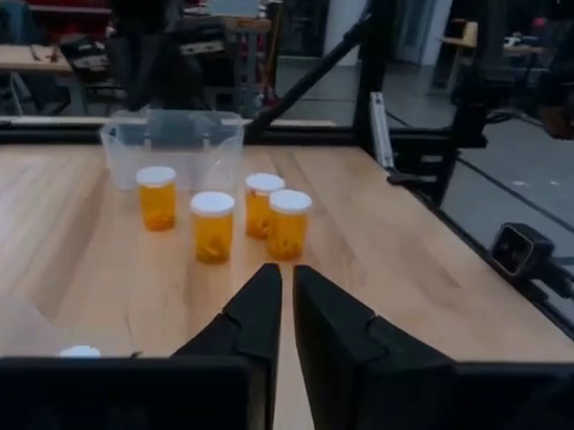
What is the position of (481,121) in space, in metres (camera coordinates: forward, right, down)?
(0.783, 0.373, -0.181)

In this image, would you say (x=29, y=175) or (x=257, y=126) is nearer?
(x=29, y=175)

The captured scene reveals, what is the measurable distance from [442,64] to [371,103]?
438.6 cm

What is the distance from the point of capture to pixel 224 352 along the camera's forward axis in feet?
0.197

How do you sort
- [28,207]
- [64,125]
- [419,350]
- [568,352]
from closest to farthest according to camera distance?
[419,350]
[568,352]
[28,207]
[64,125]

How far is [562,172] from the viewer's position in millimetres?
2876

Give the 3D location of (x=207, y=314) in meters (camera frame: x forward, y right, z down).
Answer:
(0.347, -0.072, 0.090)

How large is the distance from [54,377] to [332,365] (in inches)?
1.96

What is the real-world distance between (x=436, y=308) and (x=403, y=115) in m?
2.917

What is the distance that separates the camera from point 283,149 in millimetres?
756

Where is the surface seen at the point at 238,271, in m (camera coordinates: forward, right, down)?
(0.408, -0.051, 0.059)

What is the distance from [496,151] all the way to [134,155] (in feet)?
10.727

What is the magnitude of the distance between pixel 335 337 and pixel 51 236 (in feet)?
1.496

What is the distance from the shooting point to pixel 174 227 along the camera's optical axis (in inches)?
18.57

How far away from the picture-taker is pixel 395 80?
444.4cm

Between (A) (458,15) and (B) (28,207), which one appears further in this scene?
(A) (458,15)

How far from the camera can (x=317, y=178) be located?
649mm

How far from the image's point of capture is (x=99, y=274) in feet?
1.248

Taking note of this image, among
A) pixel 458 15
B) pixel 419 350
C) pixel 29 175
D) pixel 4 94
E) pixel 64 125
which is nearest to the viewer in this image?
pixel 419 350

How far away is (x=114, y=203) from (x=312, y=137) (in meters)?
0.412

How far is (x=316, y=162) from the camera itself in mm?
711

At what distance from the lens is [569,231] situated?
208.4 cm

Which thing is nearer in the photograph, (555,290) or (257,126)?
(555,290)
